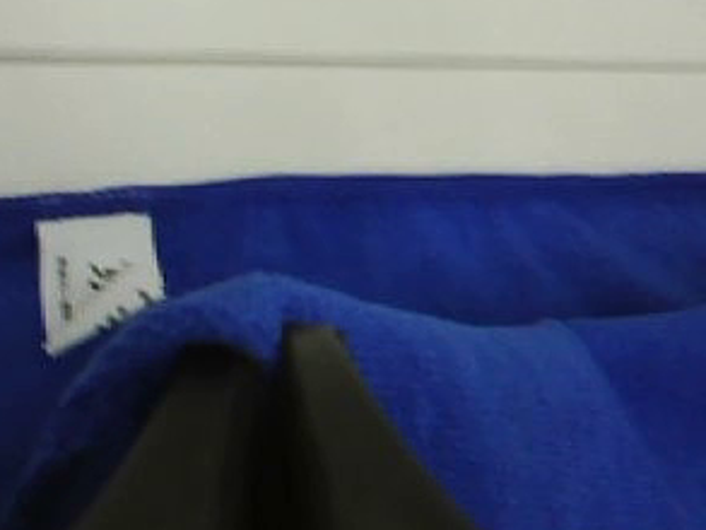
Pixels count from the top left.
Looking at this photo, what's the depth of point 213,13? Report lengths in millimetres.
Around 286 millimeters.
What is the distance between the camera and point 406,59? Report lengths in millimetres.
Around 304 millimeters.
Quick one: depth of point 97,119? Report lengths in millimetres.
Around 262 millimeters.
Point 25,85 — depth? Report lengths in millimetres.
Around 258 millimeters.
